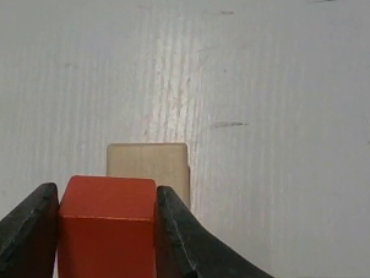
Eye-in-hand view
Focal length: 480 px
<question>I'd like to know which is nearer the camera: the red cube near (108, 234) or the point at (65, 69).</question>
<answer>The red cube near (108, 234)</answer>
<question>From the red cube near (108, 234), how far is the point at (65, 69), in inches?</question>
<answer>5.6 in</answer>
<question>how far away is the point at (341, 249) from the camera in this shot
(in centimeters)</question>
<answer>23.9 cm</answer>
